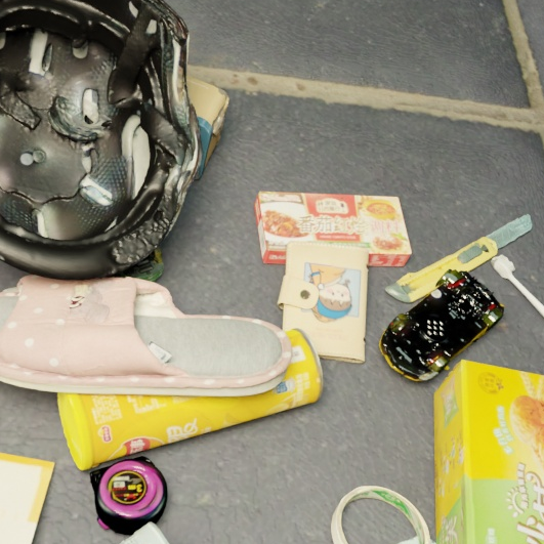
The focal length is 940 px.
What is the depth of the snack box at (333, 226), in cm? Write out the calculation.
Edge pixels: (257, 228), (407, 231)
Real size across the line of sight: about 15.3 cm
Size in the image = sqrt((407 - 257)^2 + (231 - 228)^2) = 150 px
Distance from the camera = focal length * real size / size in the image = 940 * 15.3 / 150 = 95.9 cm
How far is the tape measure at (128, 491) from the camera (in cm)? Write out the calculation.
Edge pixels: (128, 458), (128, 535)
Real size across the line of sight: about 6.1 cm
Size in the image = 535 - 458 = 77 px
Distance from the camera = focal length * real size / size in the image = 940 * 6.1 / 77 = 74.5 cm
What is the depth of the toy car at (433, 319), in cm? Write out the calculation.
Edge pixels: (393, 368), (484, 285)
Real size across the line of sight: about 12.1 cm
Size in the image = sqrt((484 - 393)^2 + (368 - 285)^2) = 123 px
Distance from the camera = focal length * real size / size in the image = 940 * 12.1 / 123 = 92.5 cm
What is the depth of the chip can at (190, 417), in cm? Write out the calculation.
Edge pixels: (63, 434), (320, 364)
Real size across the line of sight: about 22.4 cm
Size in the image = sqrt((320 - 63)^2 + (434 - 364)^2) = 266 px
Distance from the camera = focal length * real size / size in the image = 940 * 22.4 / 266 = 79.2 cm
